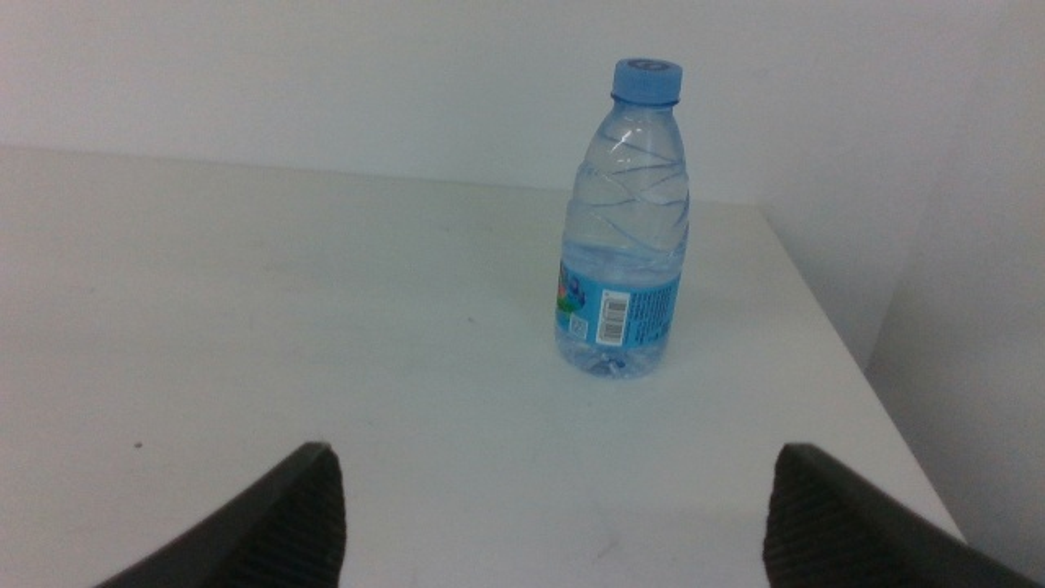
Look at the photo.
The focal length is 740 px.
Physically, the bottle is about 0.167 m in length.
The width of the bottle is 0.063 m.
